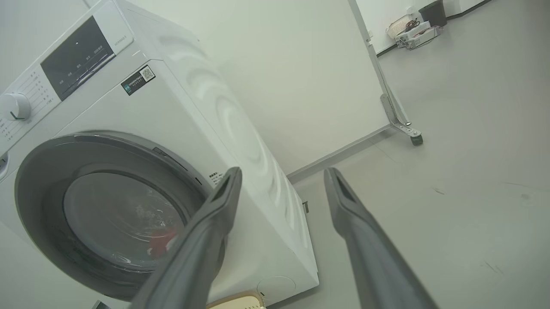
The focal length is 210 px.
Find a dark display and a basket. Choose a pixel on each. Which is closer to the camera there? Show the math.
Dark display: pixel (83, 54), depth ≈ 34.3 cm
Basket: pixel (398, 26), depth ≈ 232.9 cm
Comparison: 34.3 < 232.9
Closer: dark display
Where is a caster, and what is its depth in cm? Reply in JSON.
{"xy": [417, 140], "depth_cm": 86.5}
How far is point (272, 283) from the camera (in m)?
0.582
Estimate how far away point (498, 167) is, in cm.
60.0
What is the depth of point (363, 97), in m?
0.945
